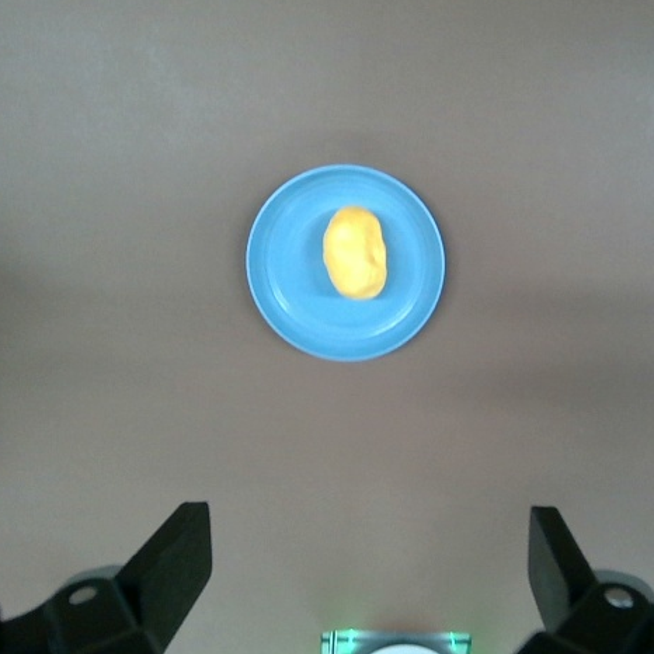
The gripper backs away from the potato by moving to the right.
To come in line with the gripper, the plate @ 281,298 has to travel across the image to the right.
